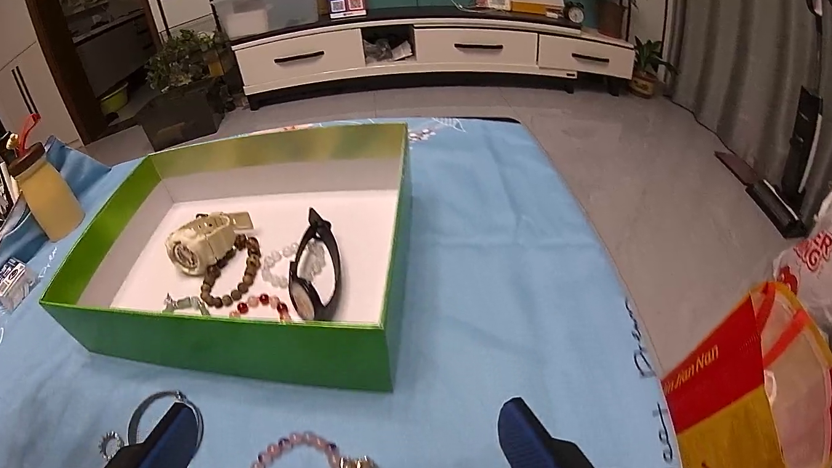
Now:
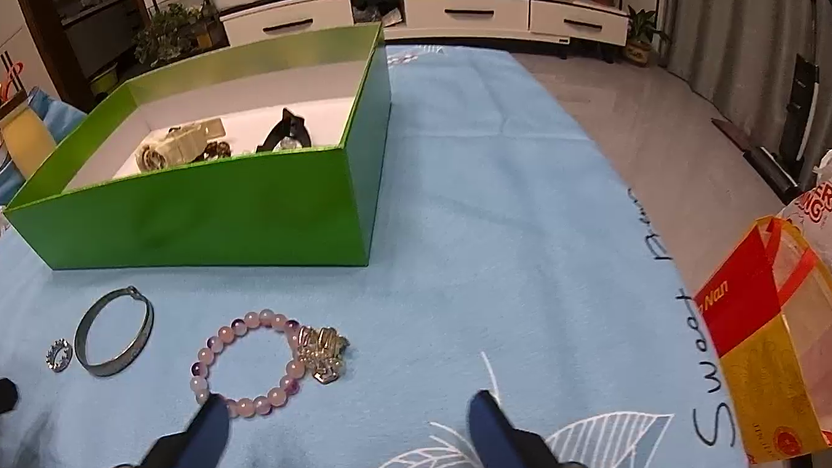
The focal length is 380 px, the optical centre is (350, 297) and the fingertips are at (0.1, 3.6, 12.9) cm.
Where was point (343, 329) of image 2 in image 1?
[373, 455]
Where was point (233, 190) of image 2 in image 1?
[281, 341]
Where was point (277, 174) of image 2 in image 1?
[320, 337]
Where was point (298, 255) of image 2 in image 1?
[334, 383]
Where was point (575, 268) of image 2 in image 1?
[570, 397]
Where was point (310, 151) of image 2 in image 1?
[352, 323]
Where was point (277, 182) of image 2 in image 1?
[319, 341]
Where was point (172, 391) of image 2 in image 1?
out of view
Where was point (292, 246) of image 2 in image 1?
[329, 378]
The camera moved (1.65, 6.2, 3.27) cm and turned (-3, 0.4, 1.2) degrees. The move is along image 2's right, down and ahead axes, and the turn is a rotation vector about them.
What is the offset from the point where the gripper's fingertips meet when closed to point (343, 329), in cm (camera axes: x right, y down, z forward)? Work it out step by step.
Same point in image 1: (373, 455)
Lens distortion: too large to triangulate
Estimated depth ~ 17.7 cm
Right of the camera = (x - centre x) * depth / focal length = (343 - 350) * 17.7 / 380 = -0.3 cm
Down from the camera = (y - centre y) * depth / focal length = (329 - 297) * 17.7 / 380 = 1.5 cm
Offset = (right, down, depth) - fingertips = (-0.3, 1.5, 17.7) - (0.1, 3.6, 12.9) = (-0.4, -2.1, 4.8) cm
Between the fingers? no
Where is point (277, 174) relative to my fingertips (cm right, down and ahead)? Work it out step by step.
Same point in image 1: (320, 337)
Lens distortion: small
With the camera's turn undone = (320, 337) rotated by (3, -0.4, -1.2) degrees = (318, 318)
Shift in y = 318 - 174 = 144 px
Pixels from centre = 318 - 297 = 21 px
Depth = (focal length * move down - pixels from centre * move ahead) / shift = (380 * 6.2 - 21 * 3.27) / 144 = (2356 - 68.67) / 144 = 2287.33 / 144 = 15.9 cm
Right of the camera ~ -3.2 cm
Down from the camera ~ -5.4 cm
Offset = (right, down, depth) - fingertips = (-3.2, -5.4, 15.9) - (0.1, 3.6, 12.9) = (-3.3, -9.0, 3.0) cm
Between the fingers? no
